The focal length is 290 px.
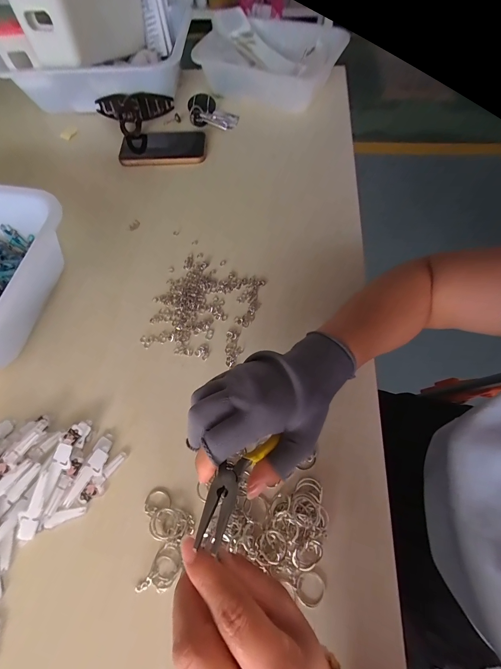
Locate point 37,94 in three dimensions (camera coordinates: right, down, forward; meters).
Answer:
(-0.403, -0.446, 0.539)

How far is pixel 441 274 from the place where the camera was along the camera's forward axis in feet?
0.98

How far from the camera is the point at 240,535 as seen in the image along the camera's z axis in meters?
0.25

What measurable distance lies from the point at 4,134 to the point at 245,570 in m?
0.98

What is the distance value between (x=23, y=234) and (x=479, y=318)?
55.8 cm

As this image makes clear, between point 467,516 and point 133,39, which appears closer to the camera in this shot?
point 467,516

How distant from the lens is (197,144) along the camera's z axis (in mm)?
586

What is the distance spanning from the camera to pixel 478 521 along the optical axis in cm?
25.1

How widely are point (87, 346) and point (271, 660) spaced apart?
1.101 feet

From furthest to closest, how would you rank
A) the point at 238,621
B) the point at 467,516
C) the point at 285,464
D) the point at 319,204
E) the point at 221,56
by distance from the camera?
the point at 221,56 → the point at 319,204 → the point at 467,516 → the point at 285,464 → the point at 238,621

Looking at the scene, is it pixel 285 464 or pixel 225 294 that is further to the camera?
pixel 225 294

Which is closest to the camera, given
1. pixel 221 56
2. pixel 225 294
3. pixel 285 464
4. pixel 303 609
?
pixel 285 464

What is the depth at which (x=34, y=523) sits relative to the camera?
25.7cm

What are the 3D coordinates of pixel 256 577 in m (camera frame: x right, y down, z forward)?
(0.003, 0.139, 0.160)

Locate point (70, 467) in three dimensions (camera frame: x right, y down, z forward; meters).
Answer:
(-0.183, 0.135, 0.277)

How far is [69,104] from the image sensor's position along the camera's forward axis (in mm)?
574

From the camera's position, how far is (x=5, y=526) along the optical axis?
256mm

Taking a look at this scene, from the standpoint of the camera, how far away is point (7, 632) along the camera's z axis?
0.23 meters

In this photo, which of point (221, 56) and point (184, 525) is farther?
point (221, 56)

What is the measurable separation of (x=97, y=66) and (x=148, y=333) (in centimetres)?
51.3

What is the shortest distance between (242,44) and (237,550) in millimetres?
780

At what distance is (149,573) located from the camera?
0.801 feet

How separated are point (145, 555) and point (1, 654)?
0.13m
